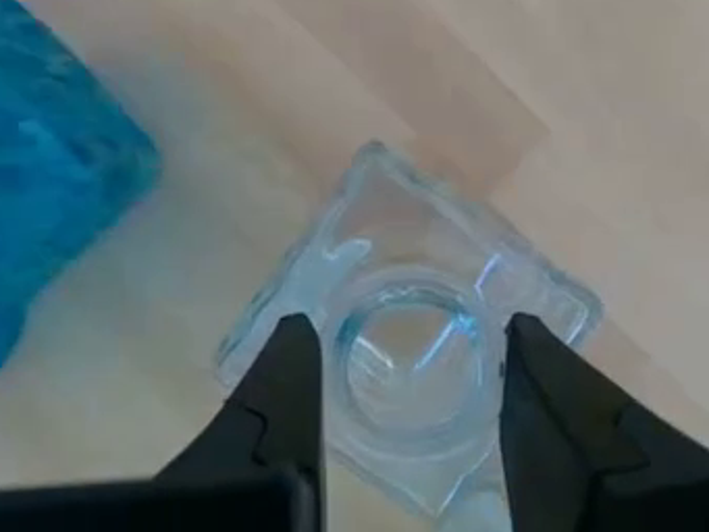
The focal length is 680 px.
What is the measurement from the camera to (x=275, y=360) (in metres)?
0.086

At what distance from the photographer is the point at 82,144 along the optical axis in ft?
0.423

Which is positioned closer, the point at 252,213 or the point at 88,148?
the point at 88,148

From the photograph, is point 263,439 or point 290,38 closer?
point 263,439

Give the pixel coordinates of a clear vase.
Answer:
(402,358)

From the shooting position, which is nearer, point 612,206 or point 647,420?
point 647,420

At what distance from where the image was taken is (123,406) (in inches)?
14.98

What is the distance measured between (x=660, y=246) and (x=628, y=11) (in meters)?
0.118

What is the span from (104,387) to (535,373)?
34.3cm

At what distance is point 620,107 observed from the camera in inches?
13.09

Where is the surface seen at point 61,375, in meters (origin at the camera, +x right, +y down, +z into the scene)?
(-0.165, 0.061, 0.381)

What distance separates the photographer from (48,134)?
12.4 centimetres

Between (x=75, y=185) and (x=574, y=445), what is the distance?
0.345 ft

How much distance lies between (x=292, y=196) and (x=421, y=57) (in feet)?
0.318

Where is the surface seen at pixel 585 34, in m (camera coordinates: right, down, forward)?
(0.114, -0.115, 0.329)

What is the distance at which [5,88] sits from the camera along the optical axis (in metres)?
0.119

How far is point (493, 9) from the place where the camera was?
0.330m

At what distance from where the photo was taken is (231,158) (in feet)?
1.158
